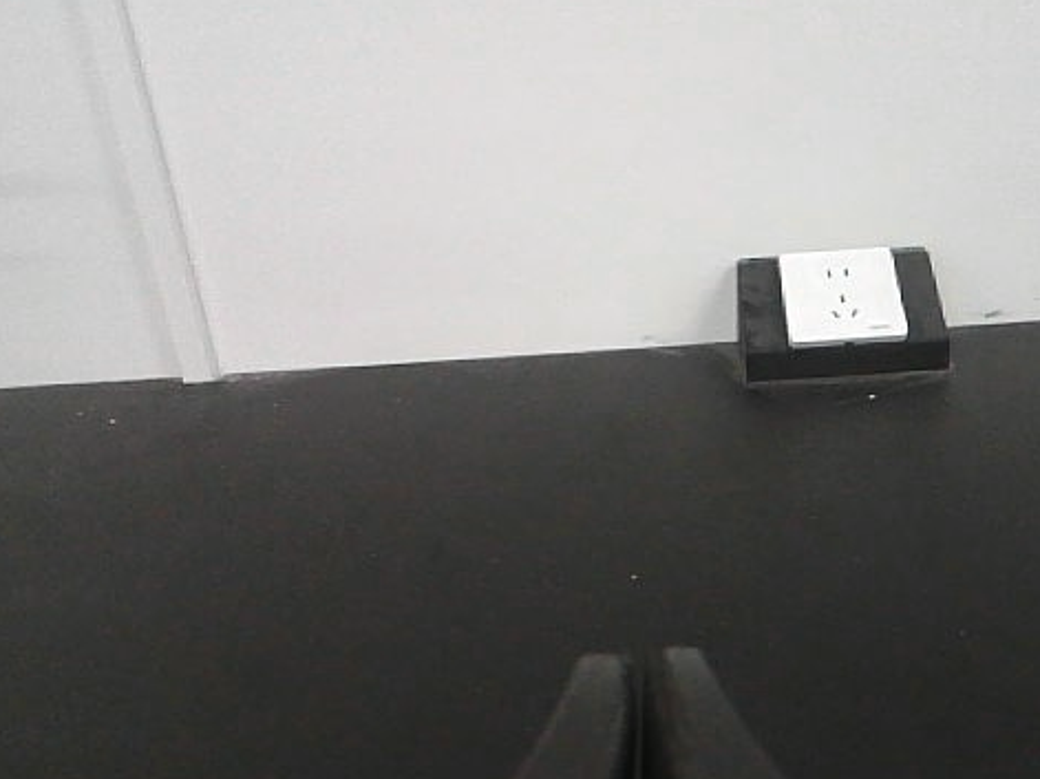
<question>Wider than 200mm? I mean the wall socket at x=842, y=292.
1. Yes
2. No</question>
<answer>2</answer>
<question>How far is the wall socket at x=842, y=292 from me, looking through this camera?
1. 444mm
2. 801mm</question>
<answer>2</answer>
